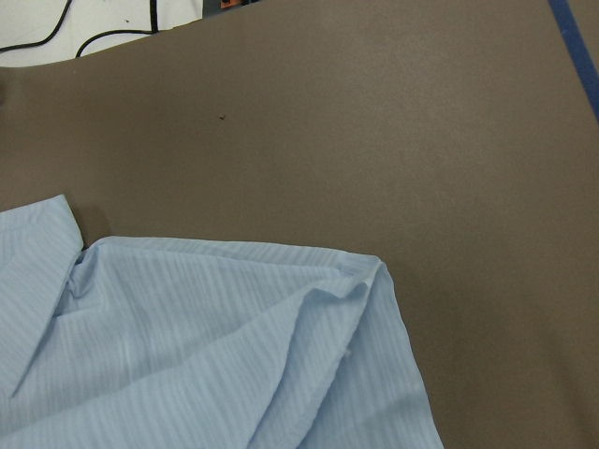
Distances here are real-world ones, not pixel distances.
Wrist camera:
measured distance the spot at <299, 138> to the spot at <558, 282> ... 16.4 centimetres
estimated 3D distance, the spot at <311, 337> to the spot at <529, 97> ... 18.6 centimetres
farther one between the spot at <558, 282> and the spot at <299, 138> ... the spot at <299, 138>
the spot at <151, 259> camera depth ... 26.1 centimetres
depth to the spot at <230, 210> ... 26.6 centimetres
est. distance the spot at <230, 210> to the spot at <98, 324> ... 10.3 centimetres
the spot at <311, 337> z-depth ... 23.4 centimetres
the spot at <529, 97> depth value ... 25.1 centimetres
